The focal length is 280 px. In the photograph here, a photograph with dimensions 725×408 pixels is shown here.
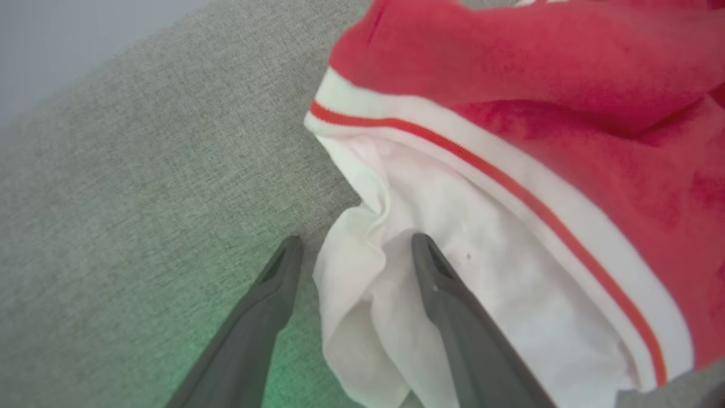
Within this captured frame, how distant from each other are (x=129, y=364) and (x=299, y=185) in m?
0.084

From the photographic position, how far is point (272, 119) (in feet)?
0.354

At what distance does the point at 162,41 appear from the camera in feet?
0.372

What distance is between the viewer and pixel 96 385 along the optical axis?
0.089m

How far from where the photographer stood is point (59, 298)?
0.093 meters

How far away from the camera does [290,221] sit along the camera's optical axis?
0.103 m

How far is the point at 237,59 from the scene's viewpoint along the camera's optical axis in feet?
0.368

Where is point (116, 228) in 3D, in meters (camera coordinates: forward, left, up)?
(0.098, 0.087, -0.012)

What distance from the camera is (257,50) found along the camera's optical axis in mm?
113

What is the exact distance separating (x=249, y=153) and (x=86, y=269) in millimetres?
70

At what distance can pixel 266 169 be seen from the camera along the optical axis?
0.105m

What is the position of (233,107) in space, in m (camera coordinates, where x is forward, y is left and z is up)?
(0.108, 0.049, 0.034)

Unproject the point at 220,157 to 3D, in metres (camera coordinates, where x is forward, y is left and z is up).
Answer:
(0.104, 0.052, 0.014)

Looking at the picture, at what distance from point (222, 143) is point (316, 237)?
5.0 cm

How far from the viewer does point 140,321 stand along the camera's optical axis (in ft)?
0.307

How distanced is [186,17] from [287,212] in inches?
3.76

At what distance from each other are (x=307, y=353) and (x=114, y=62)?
13.9cm

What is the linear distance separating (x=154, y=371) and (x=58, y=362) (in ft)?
0.115
